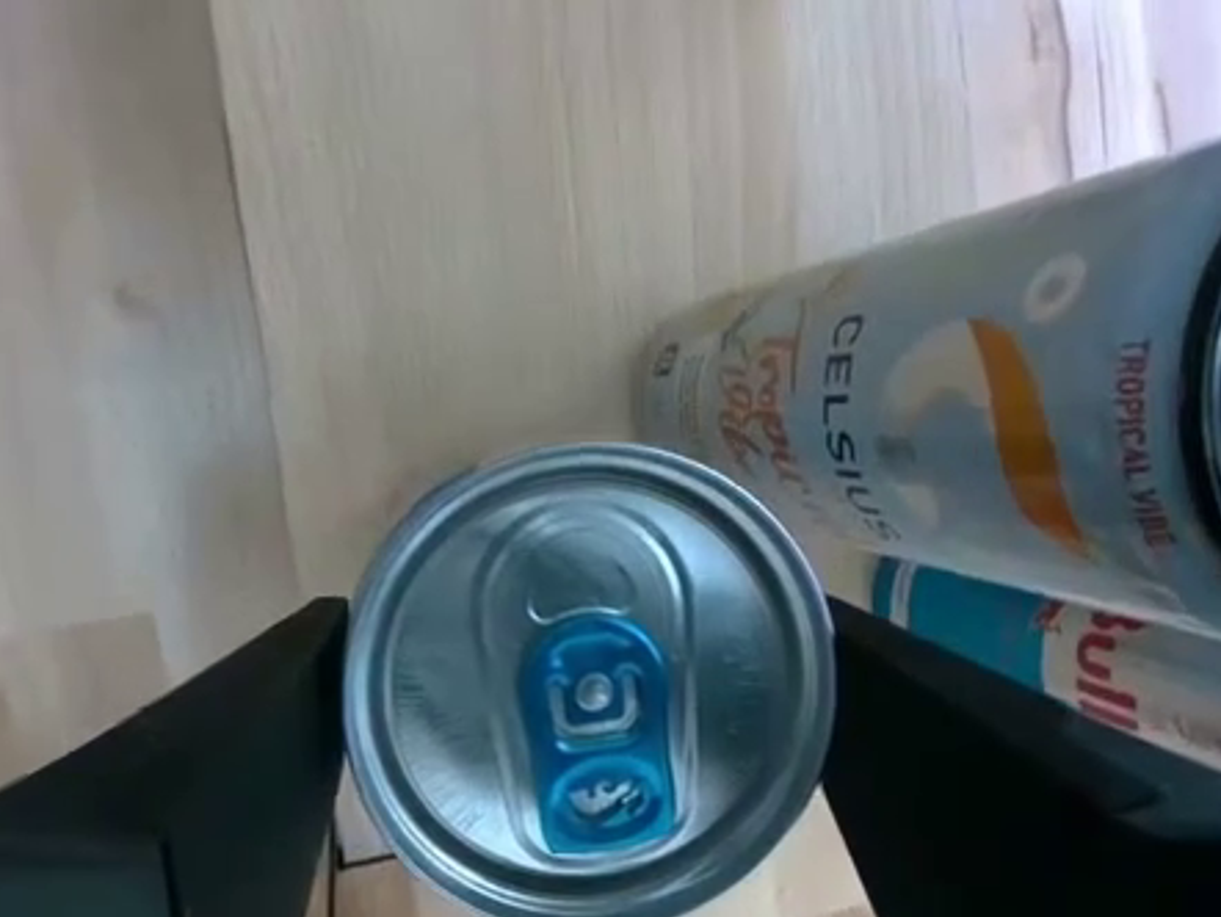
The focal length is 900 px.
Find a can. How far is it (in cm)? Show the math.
Position in the image: (589, 678)
Endpoints: (346, 689), (832, 689)
Span in the image = 832 − 346 = 486 px
Physical span ≈ 5.1 cm
Distance = focal length × physical span ÷ span in the image = 900 × 5.1 ÷ 486 = 9.4 cm
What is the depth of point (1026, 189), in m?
0.298
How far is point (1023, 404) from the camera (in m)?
0.100
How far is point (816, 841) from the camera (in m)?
0.302
